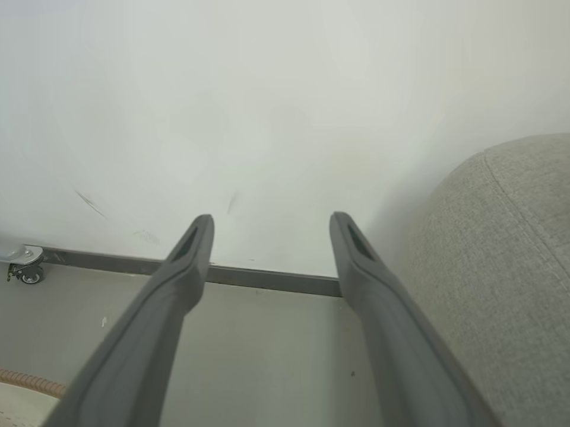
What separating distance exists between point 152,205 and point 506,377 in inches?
18.17

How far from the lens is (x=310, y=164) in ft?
1.25

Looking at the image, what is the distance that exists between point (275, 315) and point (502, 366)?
379 millimetres

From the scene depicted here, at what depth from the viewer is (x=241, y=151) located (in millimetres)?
384

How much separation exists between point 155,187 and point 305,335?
1.100 feet

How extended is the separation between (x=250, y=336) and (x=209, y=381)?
0.296 feet

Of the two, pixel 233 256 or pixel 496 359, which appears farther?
pixel 233 256

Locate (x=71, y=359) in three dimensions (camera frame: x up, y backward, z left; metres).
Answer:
(-0.238, -0.439, 0.346)

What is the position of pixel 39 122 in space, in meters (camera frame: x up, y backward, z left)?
(0.136, -0.393, 0.363)

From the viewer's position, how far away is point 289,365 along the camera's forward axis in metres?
0.44

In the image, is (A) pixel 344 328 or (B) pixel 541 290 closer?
(B) pixel 541 290

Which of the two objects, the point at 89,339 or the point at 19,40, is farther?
the point at 89,339

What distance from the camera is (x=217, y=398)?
1.325ft

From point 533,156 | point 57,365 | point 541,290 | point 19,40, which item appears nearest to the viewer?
point 541,290

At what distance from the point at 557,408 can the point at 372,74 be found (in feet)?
0.95

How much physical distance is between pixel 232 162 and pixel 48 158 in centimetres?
31.3

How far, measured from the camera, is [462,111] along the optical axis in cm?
32.0

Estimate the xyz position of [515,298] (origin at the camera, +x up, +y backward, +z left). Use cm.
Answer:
(-4.7, -17.3, -12.8)

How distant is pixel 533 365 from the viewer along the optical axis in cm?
14.9

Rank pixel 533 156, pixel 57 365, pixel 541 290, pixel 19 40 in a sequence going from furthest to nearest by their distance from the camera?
pixel 57 365 → pixel 19 40 → pixel 533 156 → pixel 541 290

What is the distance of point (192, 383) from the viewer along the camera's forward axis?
41.8 cm

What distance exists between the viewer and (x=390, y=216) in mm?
416

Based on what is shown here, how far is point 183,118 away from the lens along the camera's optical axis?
365mm
